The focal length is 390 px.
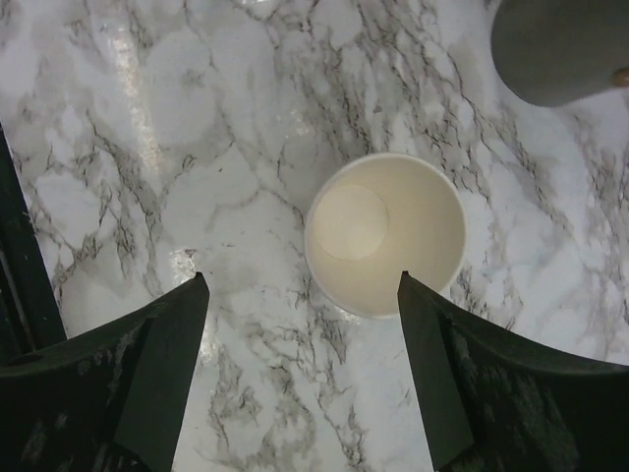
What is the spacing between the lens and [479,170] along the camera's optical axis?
12.47 inches

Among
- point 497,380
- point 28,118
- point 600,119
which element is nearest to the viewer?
point 497,380

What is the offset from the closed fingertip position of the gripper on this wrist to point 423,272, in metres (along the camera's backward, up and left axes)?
(-0.086, -0.002, -0.070)

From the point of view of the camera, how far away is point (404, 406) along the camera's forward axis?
1.100 ft

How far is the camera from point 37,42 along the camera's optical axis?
0.893 ft

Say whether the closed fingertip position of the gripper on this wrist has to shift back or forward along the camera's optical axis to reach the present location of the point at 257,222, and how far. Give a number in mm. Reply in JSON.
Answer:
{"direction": "forward", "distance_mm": 154}

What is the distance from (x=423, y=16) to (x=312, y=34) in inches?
3.49

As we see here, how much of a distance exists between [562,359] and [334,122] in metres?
0.257

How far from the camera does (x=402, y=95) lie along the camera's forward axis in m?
0.303

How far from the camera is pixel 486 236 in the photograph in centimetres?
32.4

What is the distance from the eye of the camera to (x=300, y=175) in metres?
0.303

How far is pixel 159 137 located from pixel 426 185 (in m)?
0.198

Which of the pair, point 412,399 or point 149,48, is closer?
point 149,48

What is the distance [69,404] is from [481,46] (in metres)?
0.346

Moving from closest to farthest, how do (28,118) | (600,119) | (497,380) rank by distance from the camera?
1. (497,380)
2. (28,118)
3. (600,119)

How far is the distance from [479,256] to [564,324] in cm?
10.6

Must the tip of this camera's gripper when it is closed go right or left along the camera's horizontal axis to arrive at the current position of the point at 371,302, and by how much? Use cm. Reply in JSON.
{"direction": "right", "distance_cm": 3.7}

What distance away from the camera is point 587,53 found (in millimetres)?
234

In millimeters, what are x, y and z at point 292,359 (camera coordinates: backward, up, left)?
(-320, -101, 21)

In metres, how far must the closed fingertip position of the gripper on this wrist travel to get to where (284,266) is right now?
0.162

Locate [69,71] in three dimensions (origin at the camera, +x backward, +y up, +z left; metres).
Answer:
(-0.276, 0.121, 0.180)

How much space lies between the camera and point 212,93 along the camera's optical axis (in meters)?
0.289

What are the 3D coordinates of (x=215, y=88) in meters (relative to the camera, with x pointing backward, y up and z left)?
(-0.288, 0.112, 0.076)

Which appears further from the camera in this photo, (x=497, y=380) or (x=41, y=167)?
(x=41, y=167)

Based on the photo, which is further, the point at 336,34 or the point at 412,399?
the point at 412,399

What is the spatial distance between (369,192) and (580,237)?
193 millimetres

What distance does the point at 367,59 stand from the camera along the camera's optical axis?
0.297 meters
